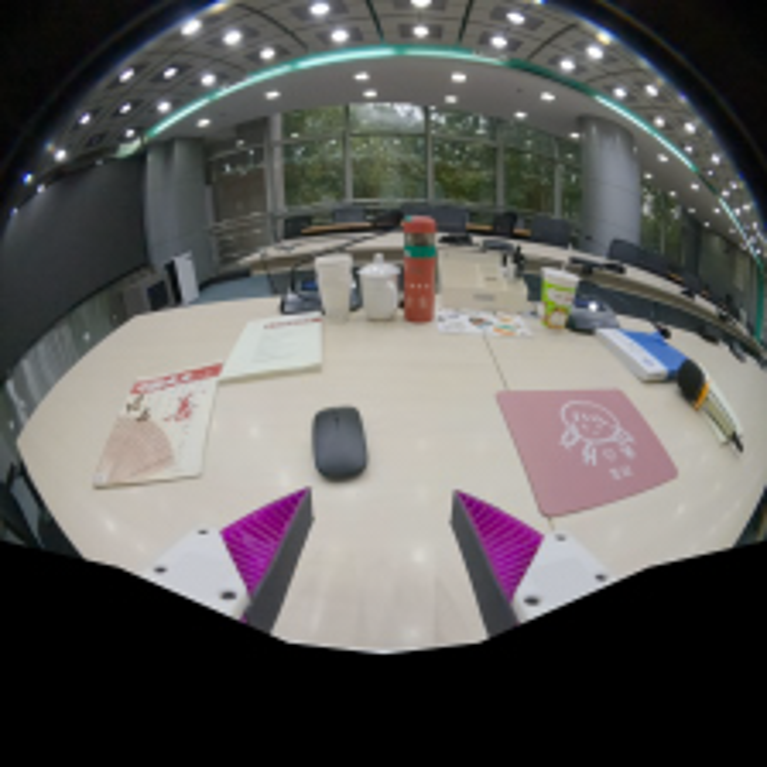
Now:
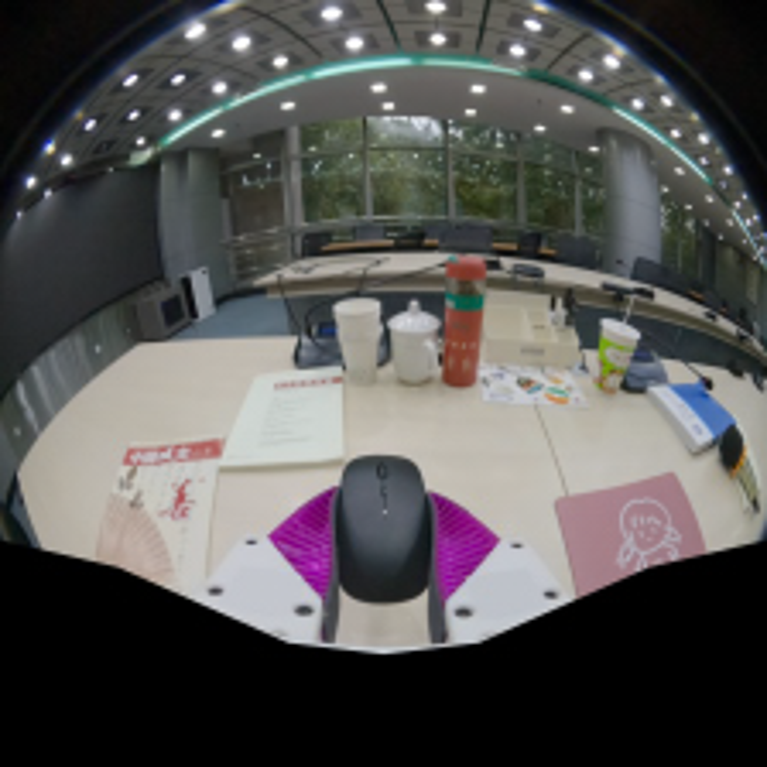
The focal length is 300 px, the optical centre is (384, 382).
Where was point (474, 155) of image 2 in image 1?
[456, 141]
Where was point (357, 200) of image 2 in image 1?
[338, 184]
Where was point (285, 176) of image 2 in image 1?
[268, 162]
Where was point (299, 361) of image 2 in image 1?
[284, 310]
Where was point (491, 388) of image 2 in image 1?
[445, 323]
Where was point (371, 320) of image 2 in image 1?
[343, 268]
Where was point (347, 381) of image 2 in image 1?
[325, 321]
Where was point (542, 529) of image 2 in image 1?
[484, 410]
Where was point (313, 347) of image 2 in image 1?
[296, 300]
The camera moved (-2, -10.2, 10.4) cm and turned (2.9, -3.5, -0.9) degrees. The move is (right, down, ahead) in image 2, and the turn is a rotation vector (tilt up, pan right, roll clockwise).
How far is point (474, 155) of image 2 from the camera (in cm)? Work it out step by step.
Match in image 1: (456, 141)
Lens distortion: too large to triangulate
Estimated depth ≈ 381.3 cm
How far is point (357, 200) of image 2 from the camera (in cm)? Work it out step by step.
Match in image 1: (338, 184)
Lens distortion: too large to triangulate
Estimated depth ≈ 440.4 cm
